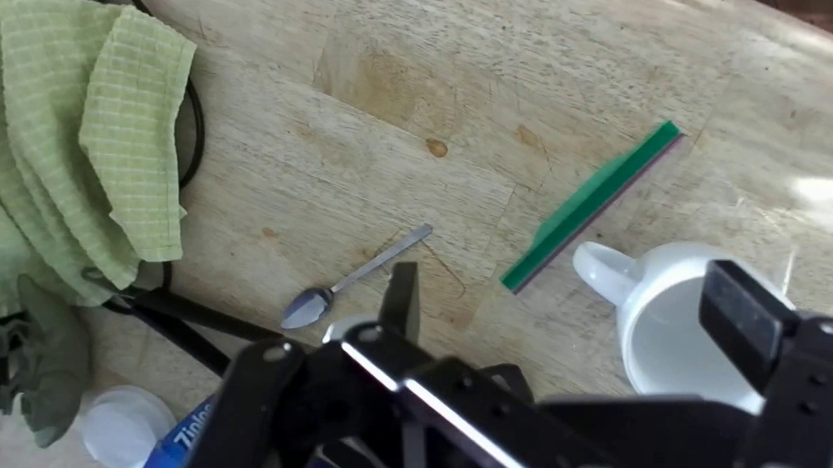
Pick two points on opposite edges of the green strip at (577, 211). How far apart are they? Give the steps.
Physical size ≈ 16.6 cm
Opposite edges: (502, 284), (672, 122)
Size in pixels = √((672 − 502)² + (284 − 122)²) = 235 px
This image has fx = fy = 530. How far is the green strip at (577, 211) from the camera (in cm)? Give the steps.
Depth = focal length × physical size ÷ size in pixels = 530 × 16.6 ÷ 235 = 37.4 cm
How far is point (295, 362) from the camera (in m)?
0.105
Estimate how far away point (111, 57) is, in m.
0.382
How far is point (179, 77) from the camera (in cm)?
39.5
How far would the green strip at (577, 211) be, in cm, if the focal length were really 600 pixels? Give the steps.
Depth = focal length × physical size ÷ size in pixels = 600 × 16.6 ÷ 235 = 42.4 cm
